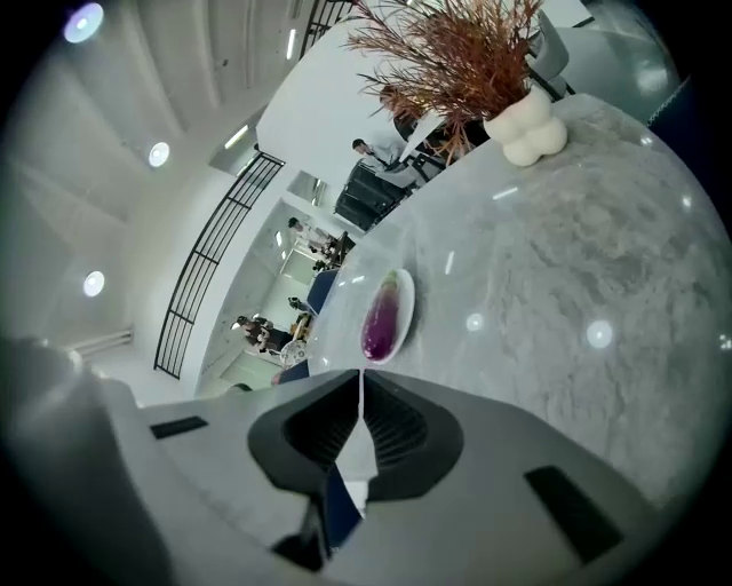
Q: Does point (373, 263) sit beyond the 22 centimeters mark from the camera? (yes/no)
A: yes
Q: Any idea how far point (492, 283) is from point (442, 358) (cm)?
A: 9.8 centimeters
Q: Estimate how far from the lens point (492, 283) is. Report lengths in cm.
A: 15.8 centimeters
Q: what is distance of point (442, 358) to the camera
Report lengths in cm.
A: 17.5 centimeters
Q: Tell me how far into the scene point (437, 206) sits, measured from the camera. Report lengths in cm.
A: 32.4 centimeters
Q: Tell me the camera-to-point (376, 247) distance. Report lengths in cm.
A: 57.1 centimeters
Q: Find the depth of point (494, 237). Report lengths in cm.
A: 17.3 centimeters
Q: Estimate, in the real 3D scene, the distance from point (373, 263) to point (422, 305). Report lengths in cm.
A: 30.6 centimeters
